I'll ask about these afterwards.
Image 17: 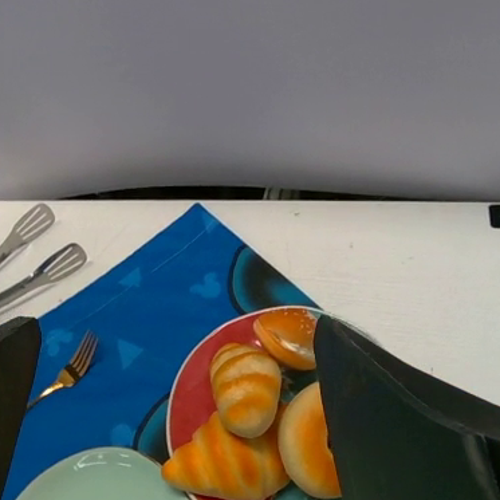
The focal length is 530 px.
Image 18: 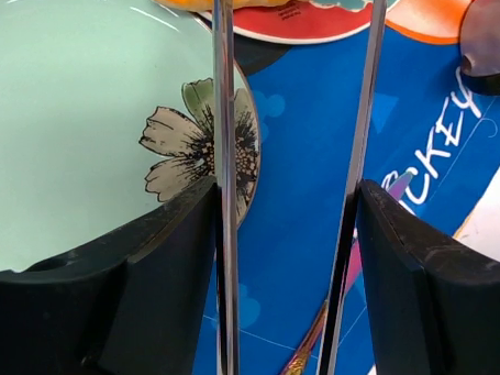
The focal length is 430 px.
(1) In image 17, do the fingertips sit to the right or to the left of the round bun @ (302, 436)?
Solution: left
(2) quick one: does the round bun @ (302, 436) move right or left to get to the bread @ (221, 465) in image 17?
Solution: left
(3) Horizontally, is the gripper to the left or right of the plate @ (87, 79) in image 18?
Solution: right
